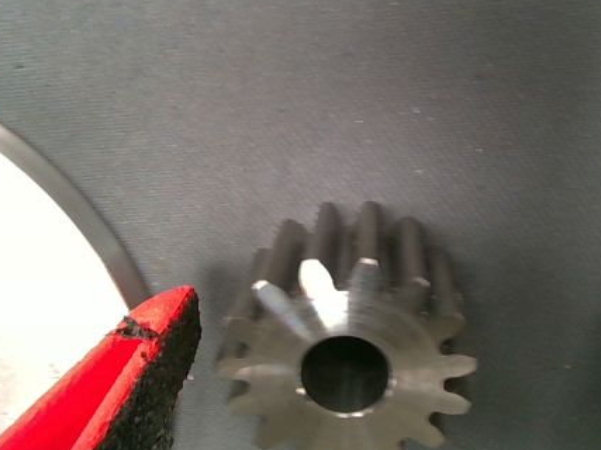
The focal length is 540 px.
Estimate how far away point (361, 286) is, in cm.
8.2
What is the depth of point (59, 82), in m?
0.100
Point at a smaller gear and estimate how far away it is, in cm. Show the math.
Location: (346, 353)
Edges: (220, 373), (459, 310)
Span in the image = √((459 − 220)² + (373 − 310)²) = 247 px
Actual span ≈ 3.9 cm
Distance = focal length × actual span / span in the image = 540 × 3.9 / 247 = 8.5 cm
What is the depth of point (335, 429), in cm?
8.9
